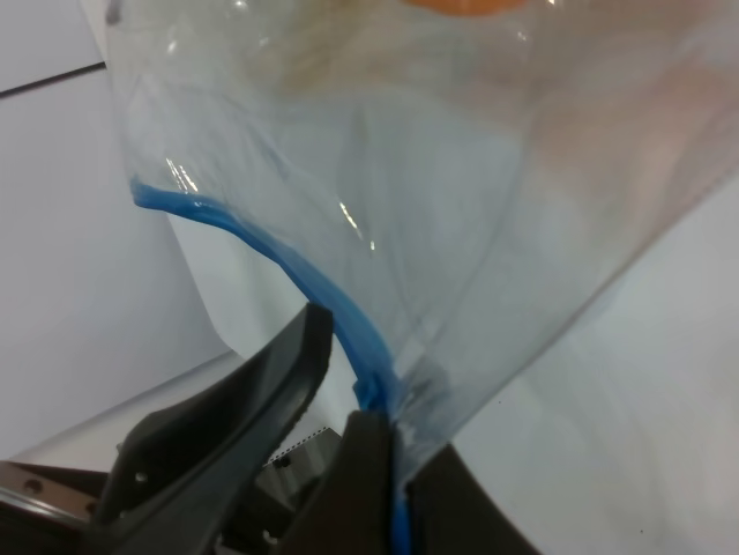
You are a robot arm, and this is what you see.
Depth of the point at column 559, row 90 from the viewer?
18.7 cm.

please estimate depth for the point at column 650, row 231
17.7 cm.

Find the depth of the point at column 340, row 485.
9.1 cm.

